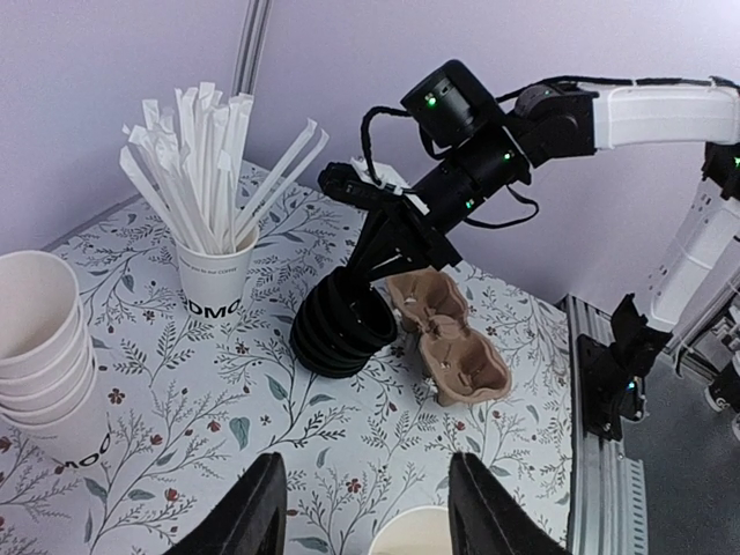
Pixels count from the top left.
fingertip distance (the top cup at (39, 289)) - 24.3 cm
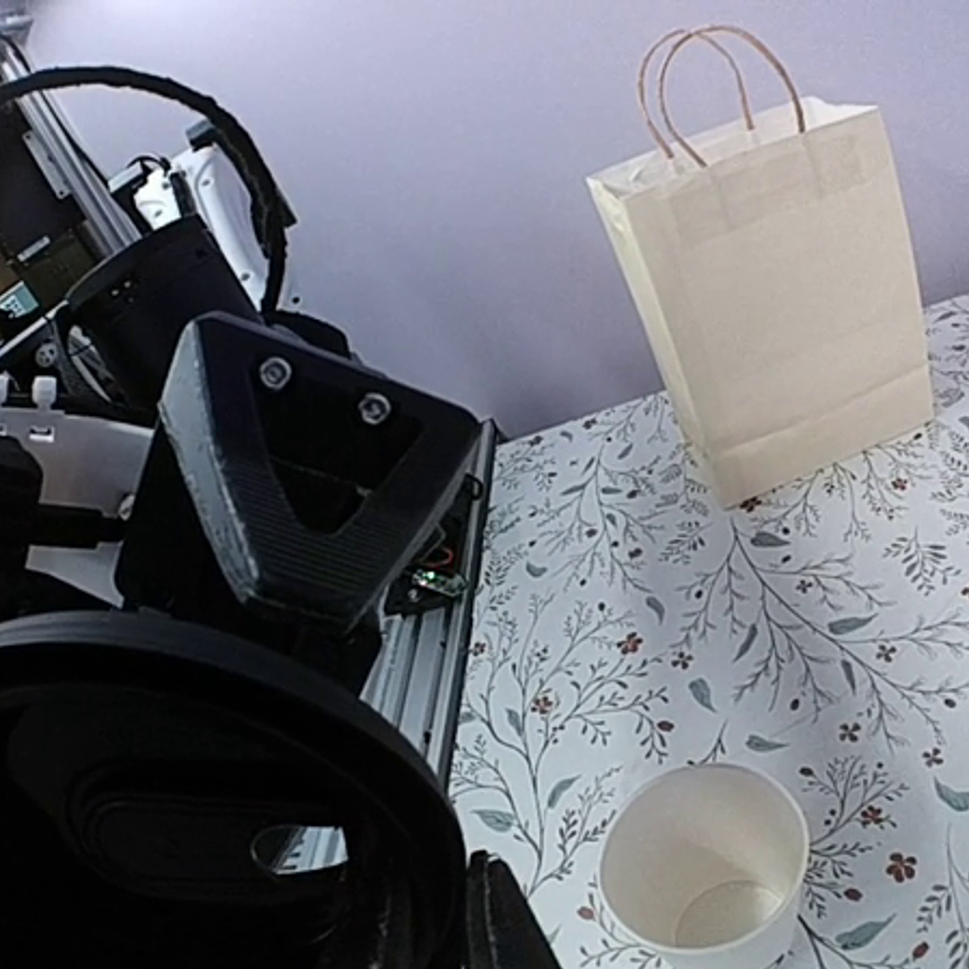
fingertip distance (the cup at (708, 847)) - 28.2 cm
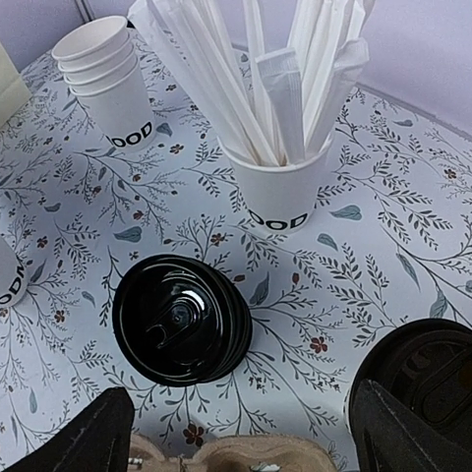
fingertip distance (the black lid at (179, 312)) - 13.9 cm
